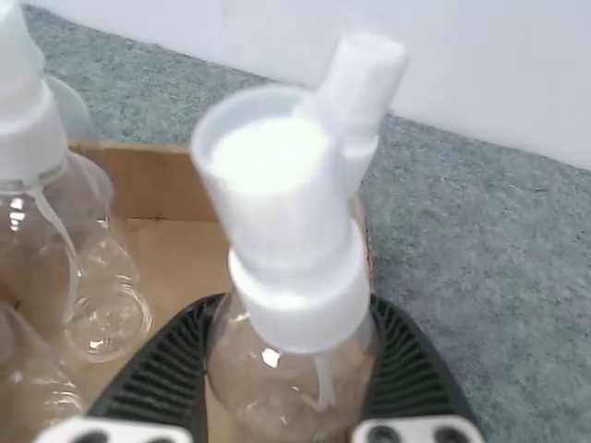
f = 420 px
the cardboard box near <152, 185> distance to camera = 209mm.
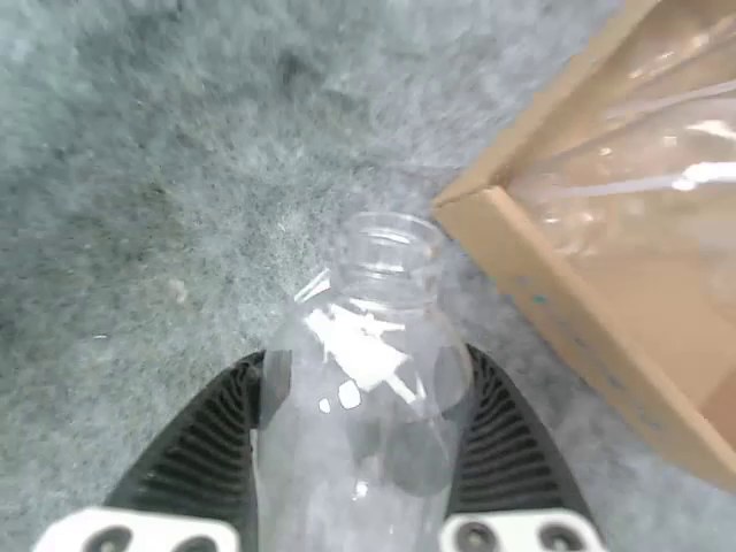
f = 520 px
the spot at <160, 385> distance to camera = 179mm.
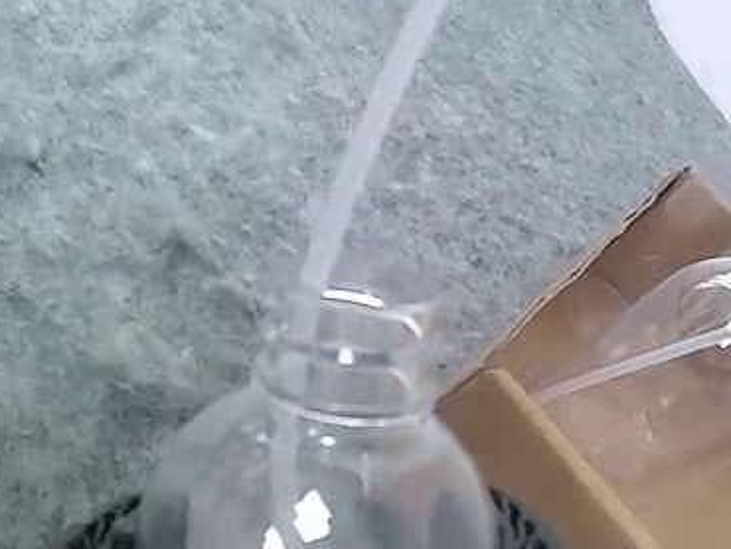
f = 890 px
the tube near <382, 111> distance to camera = 299mm.
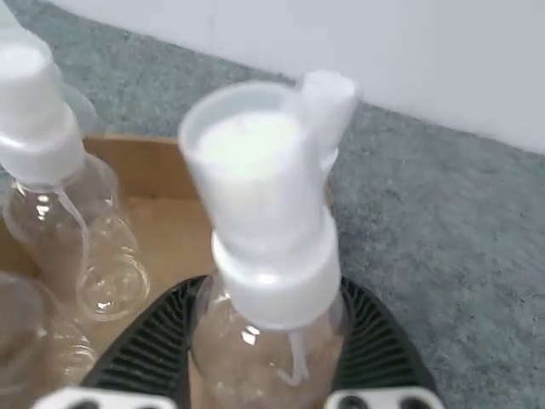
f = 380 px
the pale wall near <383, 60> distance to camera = 313mm.
